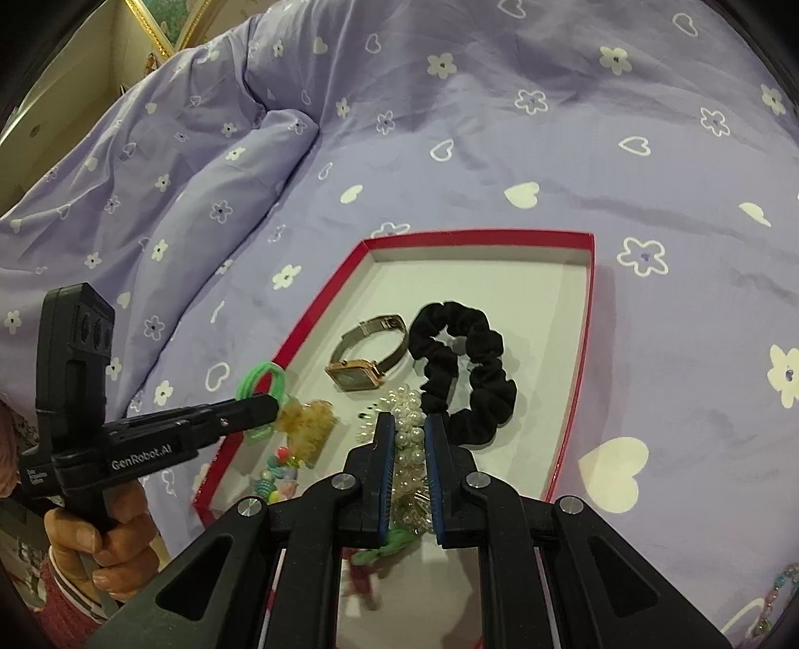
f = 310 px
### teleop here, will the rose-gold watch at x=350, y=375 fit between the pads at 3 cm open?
No.

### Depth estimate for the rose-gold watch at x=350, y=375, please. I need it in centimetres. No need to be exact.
Approximately 20 cm.

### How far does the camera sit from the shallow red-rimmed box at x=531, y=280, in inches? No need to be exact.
Approximately 8 in.

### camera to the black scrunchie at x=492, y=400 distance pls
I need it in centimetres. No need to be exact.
Approximately 15 cm.

